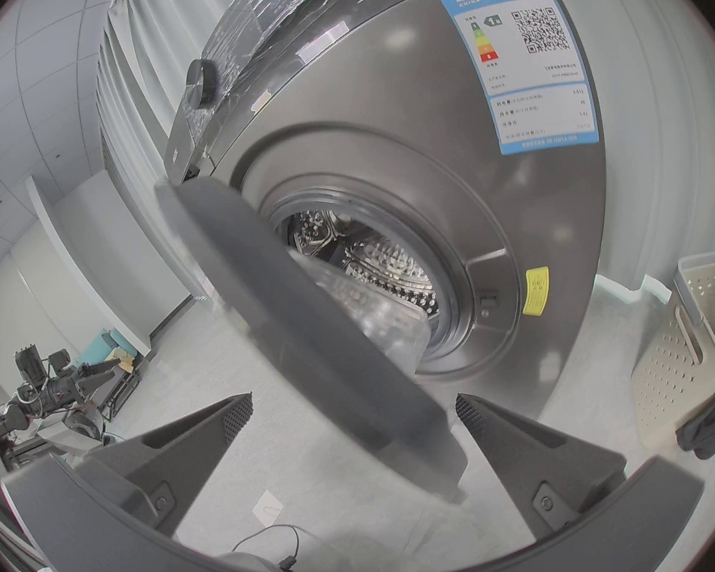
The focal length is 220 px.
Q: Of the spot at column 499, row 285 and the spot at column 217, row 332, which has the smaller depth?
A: The spot at column 499, row 285
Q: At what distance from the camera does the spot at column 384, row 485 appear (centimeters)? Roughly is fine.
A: 44 cm
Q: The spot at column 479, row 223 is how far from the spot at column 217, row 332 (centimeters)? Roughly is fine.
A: 197 cm
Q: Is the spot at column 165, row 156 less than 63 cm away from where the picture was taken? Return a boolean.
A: True
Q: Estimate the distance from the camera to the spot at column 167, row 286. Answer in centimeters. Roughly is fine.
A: 232 cm
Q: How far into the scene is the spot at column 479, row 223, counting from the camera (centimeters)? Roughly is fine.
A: 16 cm
